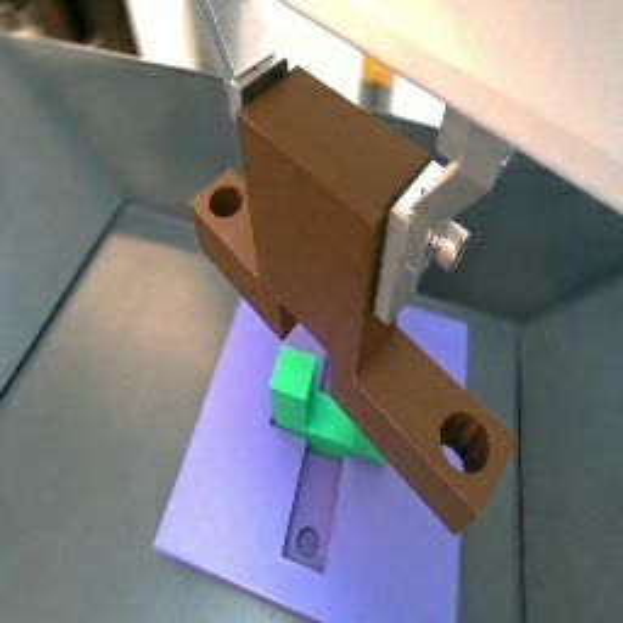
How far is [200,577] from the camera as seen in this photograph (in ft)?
1.090

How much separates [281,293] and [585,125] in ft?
0.433

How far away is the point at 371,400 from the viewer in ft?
0.528

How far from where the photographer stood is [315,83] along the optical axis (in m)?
0.138

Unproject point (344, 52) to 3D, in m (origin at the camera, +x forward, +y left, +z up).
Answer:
(0.447, -0.047, 0.230)

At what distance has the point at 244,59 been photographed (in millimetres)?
131

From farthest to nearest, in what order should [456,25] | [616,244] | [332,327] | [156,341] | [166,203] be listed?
[166,203] > [156,341] > [616,244] > [332,327] > [456,25]

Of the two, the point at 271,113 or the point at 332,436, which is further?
the point at 332,436

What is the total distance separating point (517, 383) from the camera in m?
0.416

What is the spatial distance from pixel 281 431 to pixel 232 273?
0.154 metres

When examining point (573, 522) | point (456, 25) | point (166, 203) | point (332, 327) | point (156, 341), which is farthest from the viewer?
point (166, 203)

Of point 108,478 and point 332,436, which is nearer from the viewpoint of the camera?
point 332,436

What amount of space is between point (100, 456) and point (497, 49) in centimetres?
42.0

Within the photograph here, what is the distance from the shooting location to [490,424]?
0.155 m

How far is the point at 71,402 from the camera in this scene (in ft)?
1.322

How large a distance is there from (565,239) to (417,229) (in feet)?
1.164

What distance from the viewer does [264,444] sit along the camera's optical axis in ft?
1.082

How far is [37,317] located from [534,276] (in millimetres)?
562

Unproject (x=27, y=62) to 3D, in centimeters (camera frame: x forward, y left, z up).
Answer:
(46.1, 33.9, 22.9)

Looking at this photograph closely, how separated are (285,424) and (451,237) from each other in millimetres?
248

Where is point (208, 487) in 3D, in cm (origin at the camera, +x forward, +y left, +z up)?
(31.3, 8.0, -11.0)

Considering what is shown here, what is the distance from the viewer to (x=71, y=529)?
1.144 feet

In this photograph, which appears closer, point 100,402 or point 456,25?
point 456,25
